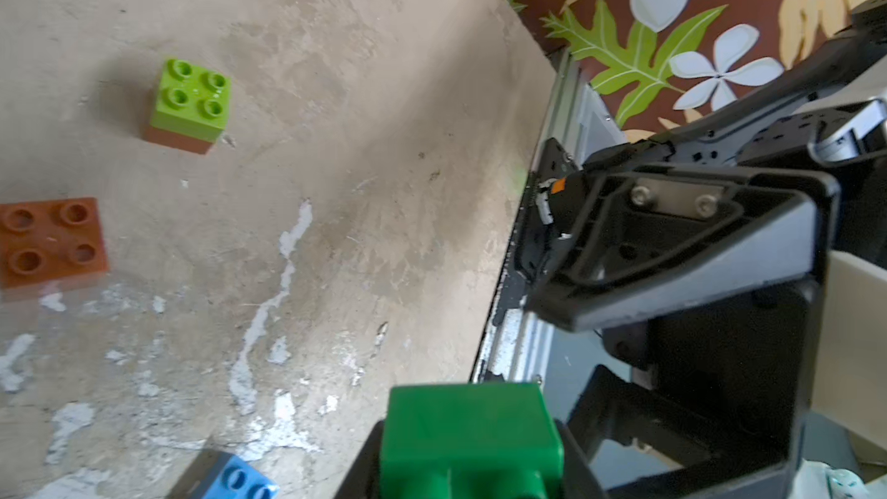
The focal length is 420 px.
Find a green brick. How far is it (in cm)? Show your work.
Pixel: (471, 441)
Opposite edges: (381, 485), (560, 485)
Apparent size = 560 − 381 = 179 px
Physical size ≈ 3.1 cm
Distance = focal length × physical size ÷ apparent size = 420 × 3.1 ÷ 179 = 7.3 cm
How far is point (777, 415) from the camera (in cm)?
13.1
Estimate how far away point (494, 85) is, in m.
0.51
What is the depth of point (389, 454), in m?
0.07
